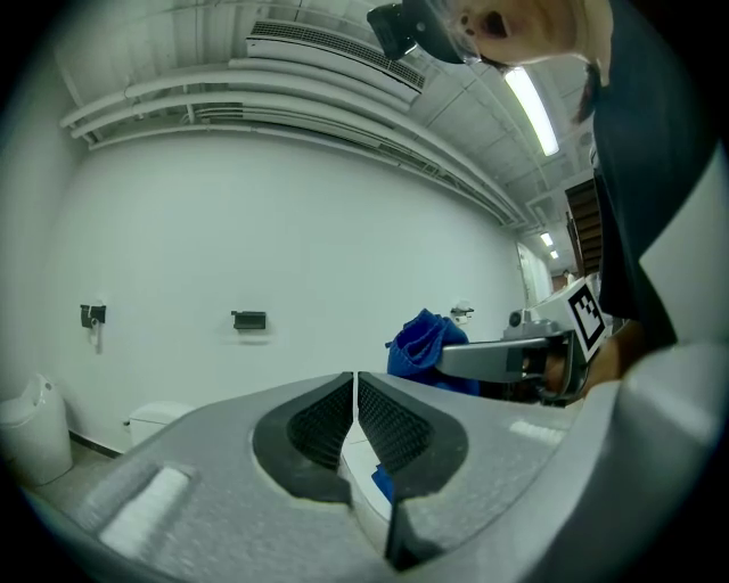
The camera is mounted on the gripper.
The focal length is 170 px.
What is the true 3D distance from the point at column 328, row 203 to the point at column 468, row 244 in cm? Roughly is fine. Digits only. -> 174
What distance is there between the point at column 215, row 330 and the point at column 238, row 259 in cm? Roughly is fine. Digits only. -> 42
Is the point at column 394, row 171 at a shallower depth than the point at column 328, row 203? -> No
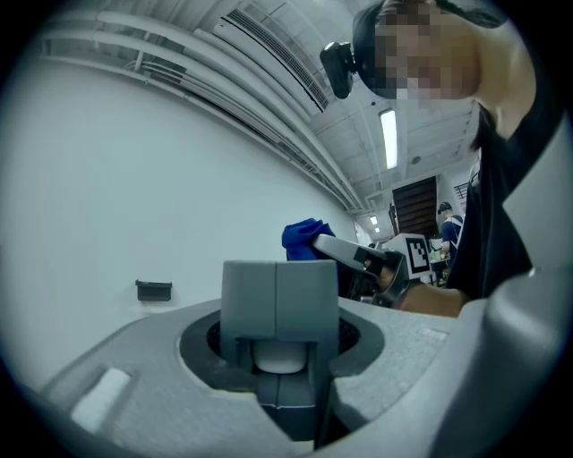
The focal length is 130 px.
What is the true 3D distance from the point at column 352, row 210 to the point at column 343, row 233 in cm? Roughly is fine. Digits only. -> 97
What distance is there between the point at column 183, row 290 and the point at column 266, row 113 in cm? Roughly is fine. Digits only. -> 153
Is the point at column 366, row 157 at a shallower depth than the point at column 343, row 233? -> Yes
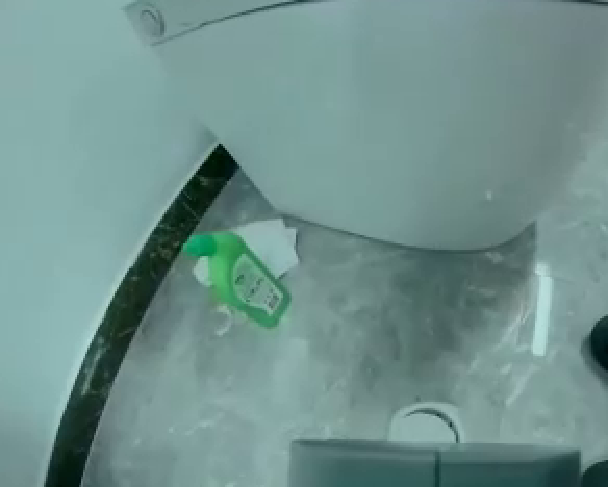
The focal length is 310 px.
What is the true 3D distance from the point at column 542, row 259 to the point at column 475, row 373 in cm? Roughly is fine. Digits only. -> 26
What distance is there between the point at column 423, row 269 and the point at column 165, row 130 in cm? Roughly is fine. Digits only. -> 66
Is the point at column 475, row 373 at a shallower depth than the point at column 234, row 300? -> Yes
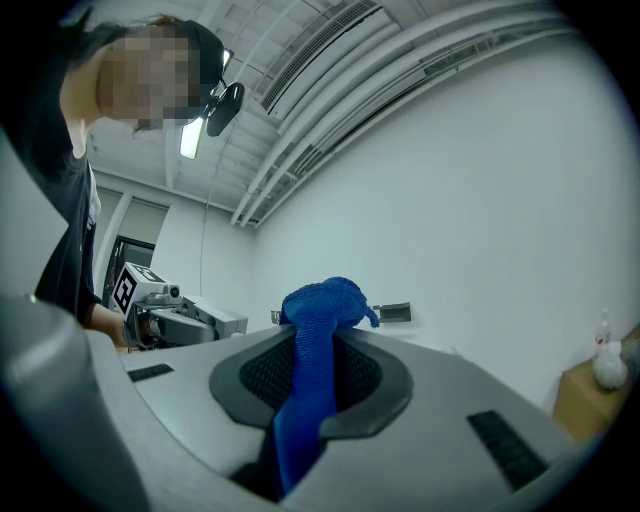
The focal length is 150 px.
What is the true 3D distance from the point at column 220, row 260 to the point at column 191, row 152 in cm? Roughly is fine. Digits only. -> 154
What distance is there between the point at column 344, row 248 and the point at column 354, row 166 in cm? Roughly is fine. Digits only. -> 72
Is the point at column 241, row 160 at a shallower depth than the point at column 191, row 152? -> No
